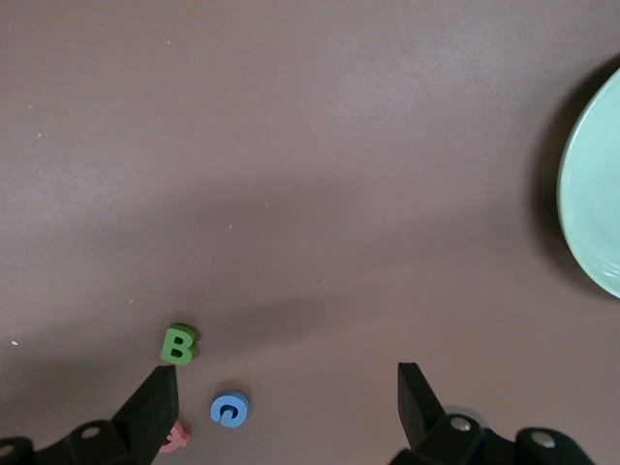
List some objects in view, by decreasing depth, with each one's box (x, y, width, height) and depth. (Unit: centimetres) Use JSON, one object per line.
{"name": "green letter B", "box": [161, 324, 35, 40], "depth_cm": 30.6}
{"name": "mint green plate", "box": [558, 71, 62, 226], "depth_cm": 27.3}

